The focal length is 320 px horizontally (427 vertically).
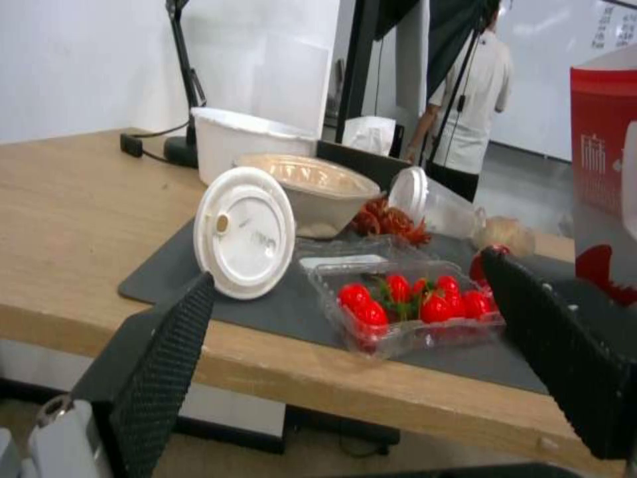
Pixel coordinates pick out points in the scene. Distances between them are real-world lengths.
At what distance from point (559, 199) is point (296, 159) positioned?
326.2 centimetres

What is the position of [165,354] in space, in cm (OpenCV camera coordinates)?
(-3.8, 2.0, 7.8)

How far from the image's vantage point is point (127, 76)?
774 millimetres

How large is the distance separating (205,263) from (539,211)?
11.159 ft

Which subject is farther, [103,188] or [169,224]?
[103,188]

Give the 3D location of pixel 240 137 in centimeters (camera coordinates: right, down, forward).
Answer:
(-11.7, -11.8, 47.1)

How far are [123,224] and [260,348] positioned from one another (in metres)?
0.227

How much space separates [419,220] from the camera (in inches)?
20.77

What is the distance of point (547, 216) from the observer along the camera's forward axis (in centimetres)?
293.3

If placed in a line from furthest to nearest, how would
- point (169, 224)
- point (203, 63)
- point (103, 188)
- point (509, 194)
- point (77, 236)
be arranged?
point (509, 194), point (203, 63), point (103, 188), point (169, 224), point (77, 236)

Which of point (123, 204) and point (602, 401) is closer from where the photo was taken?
point (602, 401)

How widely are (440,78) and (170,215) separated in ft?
3.932

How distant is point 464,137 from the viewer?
1.934m

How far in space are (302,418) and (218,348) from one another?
97.3cm

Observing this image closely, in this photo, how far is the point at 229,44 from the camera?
29.72 inches

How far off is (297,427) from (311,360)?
0.988 meters

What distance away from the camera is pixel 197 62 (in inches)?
30.11

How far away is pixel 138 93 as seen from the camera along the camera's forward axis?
784mm

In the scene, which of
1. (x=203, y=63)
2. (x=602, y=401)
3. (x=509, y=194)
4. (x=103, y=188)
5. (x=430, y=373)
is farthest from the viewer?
(x=509, y=194)

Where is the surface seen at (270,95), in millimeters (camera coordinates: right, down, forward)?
(-118, -266, 759)

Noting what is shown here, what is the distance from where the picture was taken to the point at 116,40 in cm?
75.3

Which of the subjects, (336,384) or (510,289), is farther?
(336,384)

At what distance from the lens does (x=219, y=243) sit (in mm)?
255
